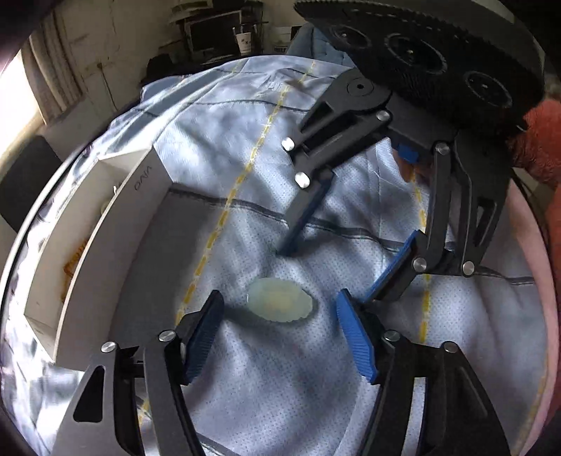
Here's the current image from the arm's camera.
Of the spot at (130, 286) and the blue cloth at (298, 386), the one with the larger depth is the spot at (130, 286).
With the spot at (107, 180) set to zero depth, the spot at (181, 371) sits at -11.4 cm.
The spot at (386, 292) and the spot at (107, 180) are 27.8 cm apart.
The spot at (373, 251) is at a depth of 13.4 cm.
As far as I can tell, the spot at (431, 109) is 7.5 cm from the camera.
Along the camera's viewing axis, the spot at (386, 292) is 10.2 cm out.
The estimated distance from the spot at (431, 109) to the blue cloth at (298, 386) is 16.3 cm.
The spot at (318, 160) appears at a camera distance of 11.7 cm.
